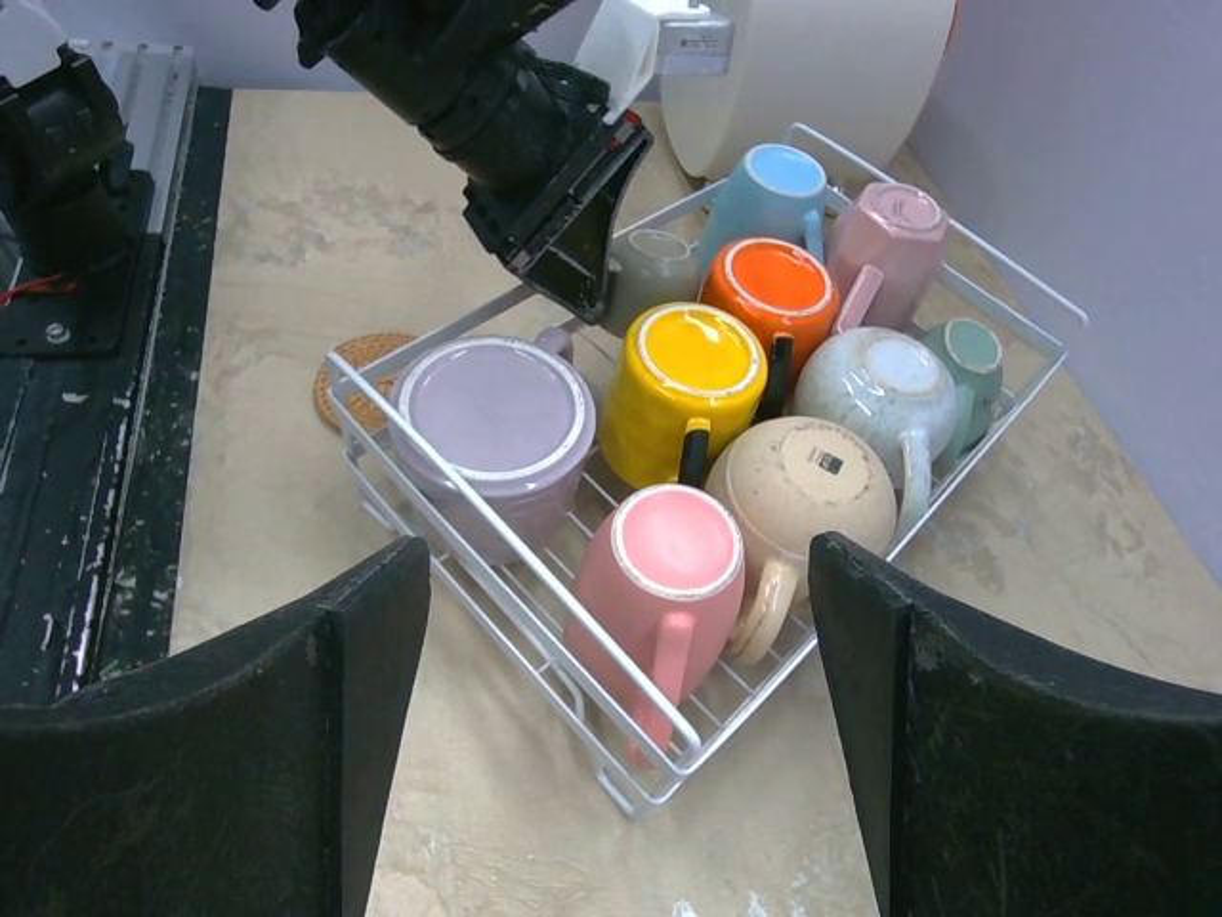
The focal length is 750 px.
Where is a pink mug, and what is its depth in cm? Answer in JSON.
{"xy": [888, 239], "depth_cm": 47.3}
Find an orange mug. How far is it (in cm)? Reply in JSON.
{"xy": [766, 281], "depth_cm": 46.0}
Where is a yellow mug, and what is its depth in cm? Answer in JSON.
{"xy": [690, 383], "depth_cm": 40.1}
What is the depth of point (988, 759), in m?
0.077
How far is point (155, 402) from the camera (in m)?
0.495
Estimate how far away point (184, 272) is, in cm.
56.4
